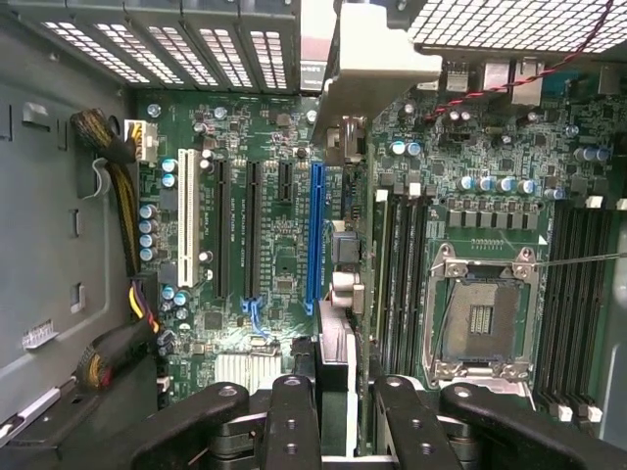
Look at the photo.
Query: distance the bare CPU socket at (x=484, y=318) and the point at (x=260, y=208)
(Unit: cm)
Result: Around 17.0 cm, point to point.
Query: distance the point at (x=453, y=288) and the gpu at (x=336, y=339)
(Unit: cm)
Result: Around 15.9 cm, point to point.
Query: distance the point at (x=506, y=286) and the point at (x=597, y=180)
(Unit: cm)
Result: Around 9.1 cm, point to point.
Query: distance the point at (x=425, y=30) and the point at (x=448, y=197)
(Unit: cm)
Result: Around 10.4 cm, point to point.
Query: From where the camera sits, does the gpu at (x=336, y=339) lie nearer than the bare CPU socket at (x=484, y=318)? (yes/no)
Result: yes
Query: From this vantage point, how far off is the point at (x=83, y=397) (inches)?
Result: It's roughly 7.2 in from the lens.
